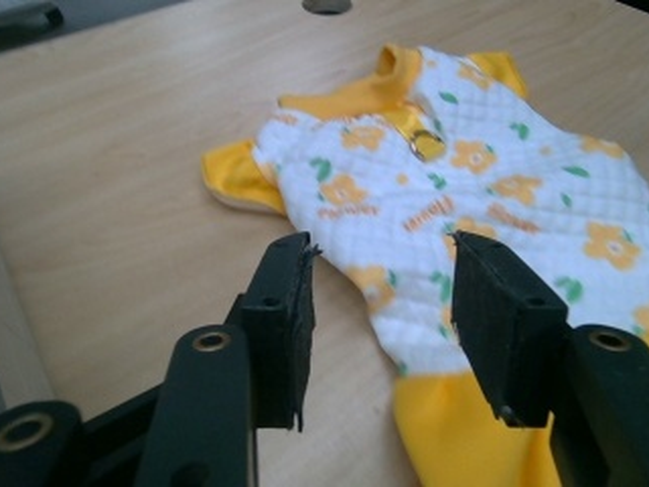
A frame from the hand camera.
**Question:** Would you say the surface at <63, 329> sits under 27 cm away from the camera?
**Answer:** yes

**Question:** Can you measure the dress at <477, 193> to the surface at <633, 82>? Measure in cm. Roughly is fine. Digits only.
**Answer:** 22

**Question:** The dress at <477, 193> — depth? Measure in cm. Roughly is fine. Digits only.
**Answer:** 25

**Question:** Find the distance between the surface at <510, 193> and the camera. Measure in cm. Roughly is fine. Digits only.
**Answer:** 24

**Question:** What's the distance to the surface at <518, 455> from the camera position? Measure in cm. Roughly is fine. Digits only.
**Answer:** 16

